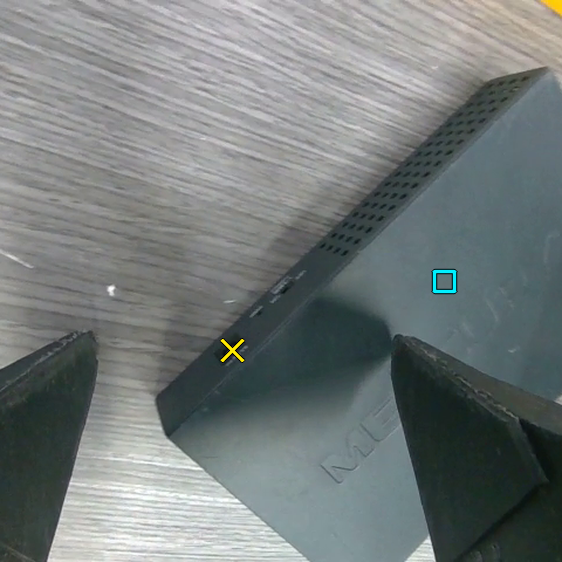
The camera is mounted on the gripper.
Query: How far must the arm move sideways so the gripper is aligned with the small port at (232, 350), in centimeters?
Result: left 0.3 cm
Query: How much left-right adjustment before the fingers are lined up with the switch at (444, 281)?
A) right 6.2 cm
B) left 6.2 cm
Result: A
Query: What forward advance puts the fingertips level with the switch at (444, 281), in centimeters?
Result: 1.8 cm
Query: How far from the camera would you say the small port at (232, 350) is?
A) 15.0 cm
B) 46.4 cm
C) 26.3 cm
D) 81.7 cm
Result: A
